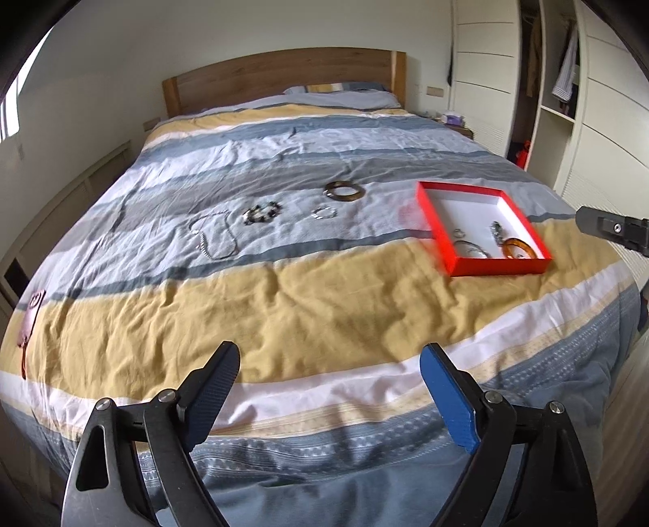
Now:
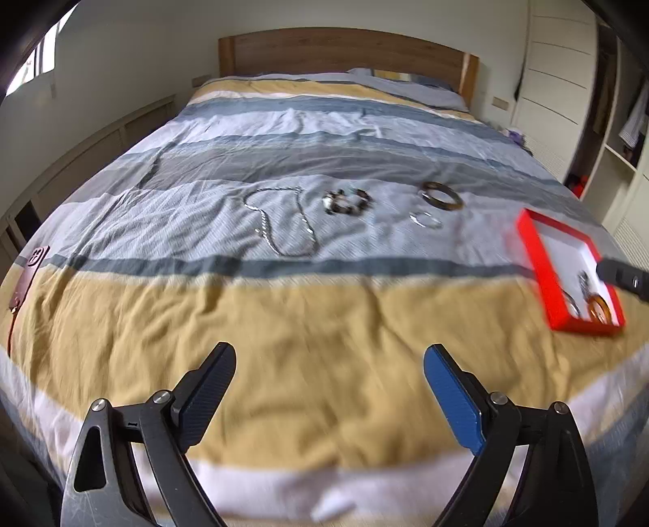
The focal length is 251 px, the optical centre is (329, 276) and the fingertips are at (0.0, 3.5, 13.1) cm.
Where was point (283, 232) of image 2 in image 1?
[215, 244]
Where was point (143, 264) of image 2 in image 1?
[124, 284]
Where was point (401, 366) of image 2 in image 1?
[285, 312]
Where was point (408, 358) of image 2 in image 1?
[290, 307]
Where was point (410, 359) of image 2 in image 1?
[291, 307]
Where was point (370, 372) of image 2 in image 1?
[265, 320]
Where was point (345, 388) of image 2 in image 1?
[248, 331]
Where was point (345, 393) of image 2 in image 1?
[247, 334]
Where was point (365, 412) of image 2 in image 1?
[261, 345]
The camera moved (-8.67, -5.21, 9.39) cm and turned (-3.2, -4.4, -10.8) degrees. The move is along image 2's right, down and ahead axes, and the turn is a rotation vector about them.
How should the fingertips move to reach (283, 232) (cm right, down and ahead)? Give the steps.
Match in image 1: (215, 244)
Lens distortion: too large to triangulate
Estimated depth: about 28.2 cm
Right of the camera = (x - centre x) * depth / focal length = (283 - 329) * 28.2 / 251 = -5.2 cm
Down from the camera = (y - centre y) * depth / focal length = (232 - 276) * 28.2 / 251 = -4.9 cm
Offset = (right, down, depth) - fingertips = (-5.2, -4.9, 28.2) - (0.0, 3.5, 13.1) = (-5.2, -8.4, 15.1) cm
Between the fingers? no
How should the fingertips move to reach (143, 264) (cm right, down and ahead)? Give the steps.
Match in image 1: (124, 284)
Lens distortion: too large to triangulate
Estimated depth: about 23.6 cm
Right of the camera: about -22.0 cm
Down from the camera: about -1.4 cm
Offset = (right, down, depth) - fingertips = (-22.0, -1.4, 23.6) - (0.0, 3.5, 13.1) = (-22.0, -4.9, 10.5) cm
Between the fingers? no
